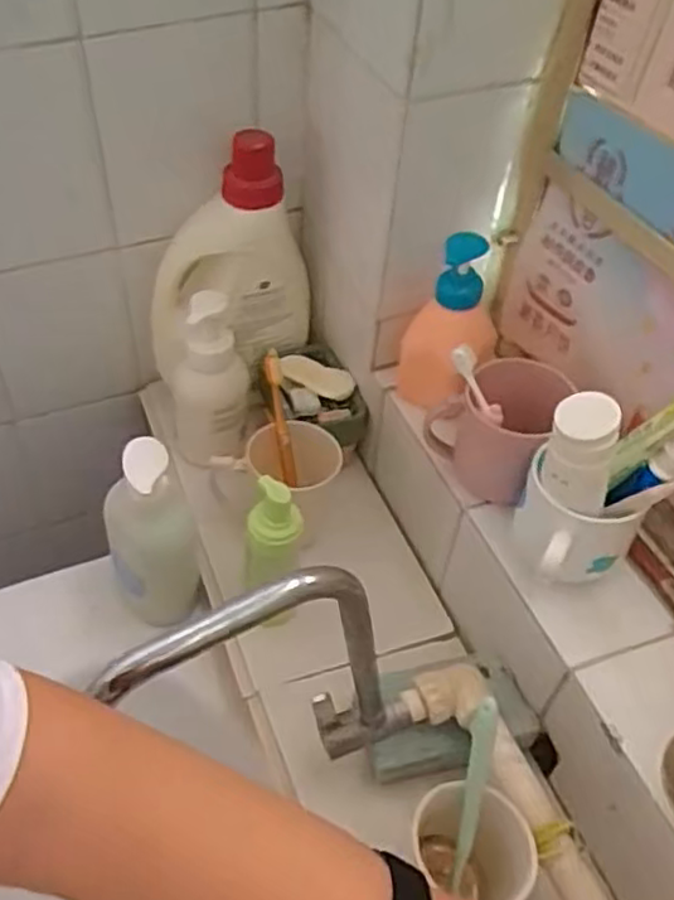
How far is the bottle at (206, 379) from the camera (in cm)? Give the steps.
Edges: (208, 290), (208, 467)
True size ≈ 17.6 cm
Apparent size = 467 - 290 = 177 px
Focal length ≈ 780 px
Distance from the camera = focal length * true size / apparent size = 780 * 17.6 / 177 = 77.6 cm
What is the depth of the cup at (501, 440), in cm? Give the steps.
Edges: (544, 363), (474, 497)
True size ≈ 12.4 cm
Apparent size = sqrt((544 - 474)^2 + (497 - 363)^2) = 151 px
Distance from the camera = focal length * true size / apparent size = 780 * 12.4 / 151 = 64.1 cm
